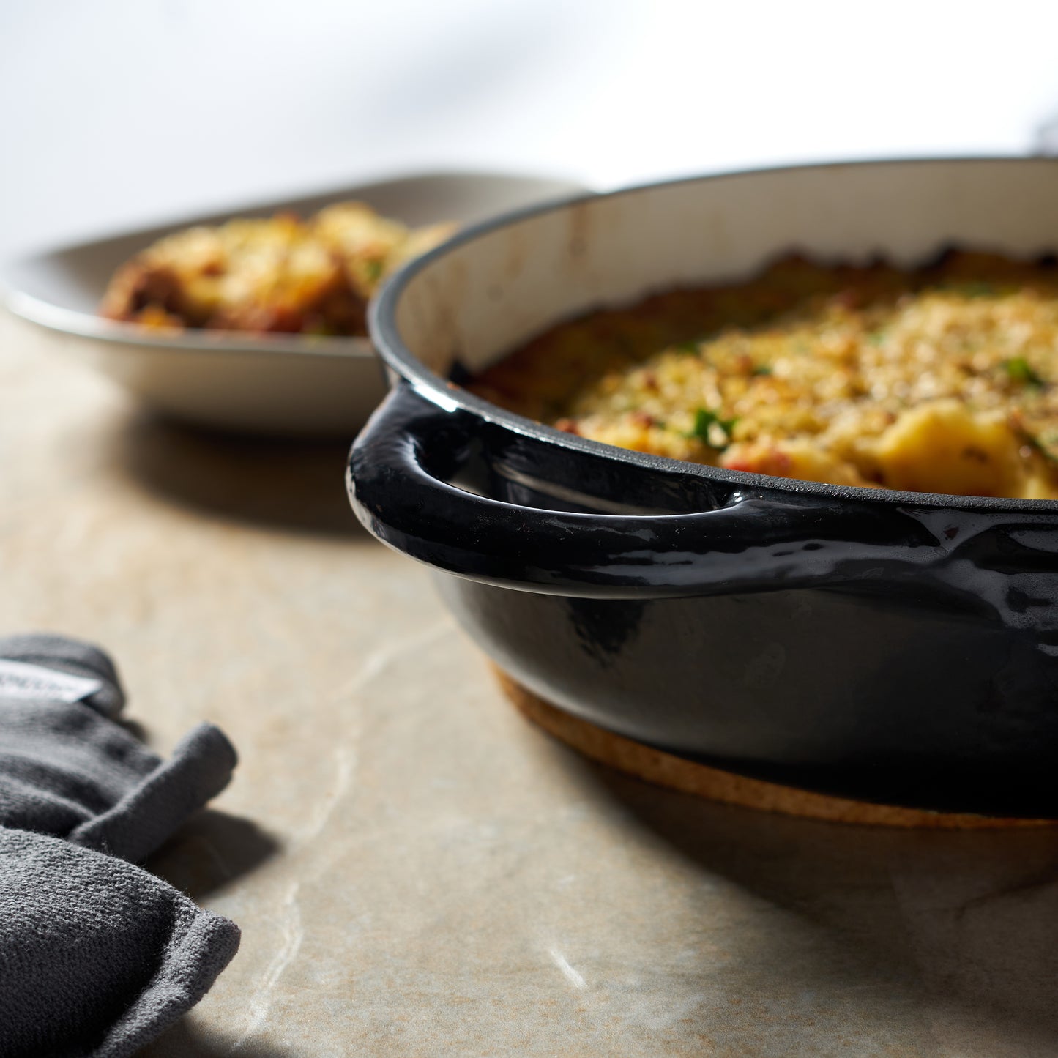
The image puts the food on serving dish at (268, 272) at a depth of 74 centimetres.
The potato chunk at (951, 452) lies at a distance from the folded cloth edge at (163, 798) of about 20 centimetres.
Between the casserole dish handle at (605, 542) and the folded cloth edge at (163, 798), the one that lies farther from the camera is the folded cloth edge.
